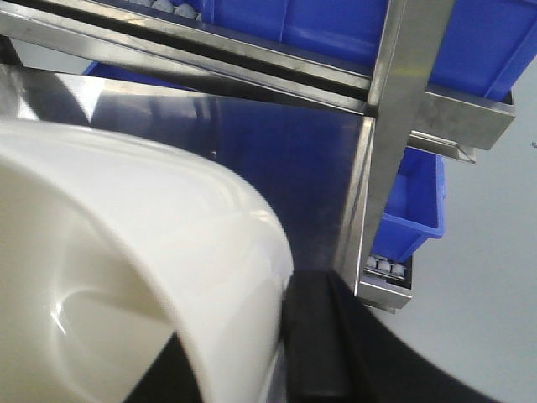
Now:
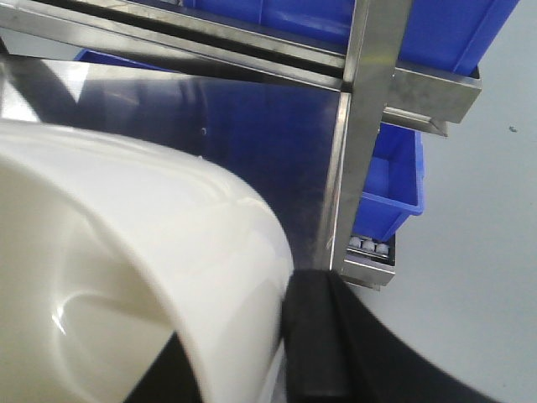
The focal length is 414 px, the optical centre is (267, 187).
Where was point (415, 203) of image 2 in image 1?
[435, 225]
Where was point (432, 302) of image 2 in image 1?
[450, 329]
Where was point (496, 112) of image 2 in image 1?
[519, 130]
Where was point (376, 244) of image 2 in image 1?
[392, 265]
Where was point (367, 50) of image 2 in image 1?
[395, 71]
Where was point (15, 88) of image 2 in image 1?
[27, 102]
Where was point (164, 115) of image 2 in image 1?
[178, 135]
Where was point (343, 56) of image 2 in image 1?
[368, 77]
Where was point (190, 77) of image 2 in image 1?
[206, 96]
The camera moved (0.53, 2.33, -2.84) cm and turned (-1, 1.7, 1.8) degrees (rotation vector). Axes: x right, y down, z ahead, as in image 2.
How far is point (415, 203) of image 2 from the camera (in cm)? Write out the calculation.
Match in image 1: (435, 225)
Lens distortion: small
Without the rotation = (435, 225) rotated by (1, -1.7, -1.8) degrees = (422, 212)
Disparity in y = 212 - 203 = 9 px, too small to triangulate
Estimated depth ~ 102.7 cm
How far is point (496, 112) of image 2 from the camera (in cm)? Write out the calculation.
Match in image 1: (519, 130)
Lens distortion: small
Without the rotation = (519, 130) rotated by (1, -1.7, -1.8) degrees = (501, 116)
Disparity in x = 501 - 496 = 5 px, too small to triangulate
Estimated depth ~ 165.2 cm
